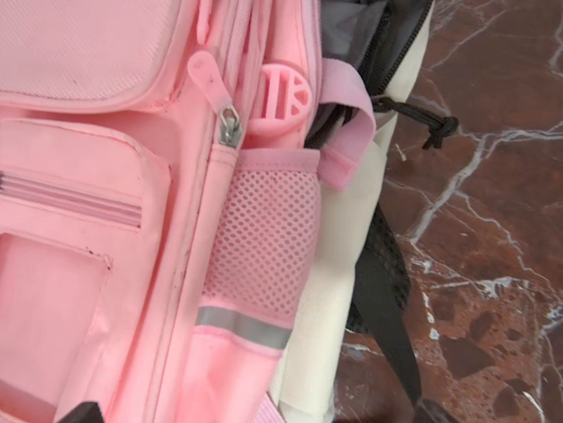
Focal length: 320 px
1. which side of the image does the pink backpack seen at 65,184 need to move toward to line up with the gripper? Return JSON.
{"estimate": "right"}
2. Which direction, right or left, would a robot push the grey fabric seen at 246,326 to get it to the pink backpack seen at 65,184? Return JSON.
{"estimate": "left"}
3. With respect to the picture, does the grey fabric seen at 246,326 head down or up to reach the pink backpack seen at 65,184? Return JSON.
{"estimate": "up"}
4. Would 20 centimeters of travel straight ahead put the fingertips further forward than the pink backpack seen at 65,184? Return JSON.
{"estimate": true}
